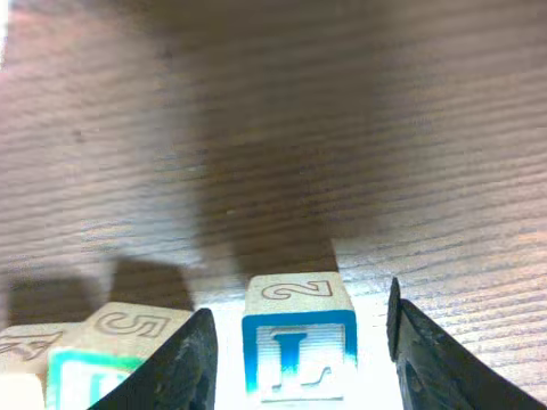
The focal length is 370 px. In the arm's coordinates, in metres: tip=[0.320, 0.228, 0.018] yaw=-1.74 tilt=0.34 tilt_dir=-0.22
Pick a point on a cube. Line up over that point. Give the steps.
Cube: at (298, 324)
Spot straight below the gripper: (295, 338)
Error right in the picture ≈ 0.001 m
Error up in the picture ≈ 0.004 m
Picture right, in the arm's axes = (cos(yaw), sin(yaw)) = (cos(-1.74), sin(-1.74)) = (-0.168, -0.986)
Picture up, in the arm's axes = (-sin(yaw), cos(yaw)) = (0.986, -0.168)
Move = error right × picture right + error up × picture up = 0.001 × (-0.168, -0.986) + 0.004 × (0.986, -0.168) = (0.004, -0.002) m
Goal = tip + move = (0.320, 0.228) + (0.004, -0.002) = (0.324, 0.226) m
Distance to move = √(0.004² + (-0.002)²) = 0.004 m
Lined up before the move (within 0.02 m)? 0.004 < 0.02, so yes
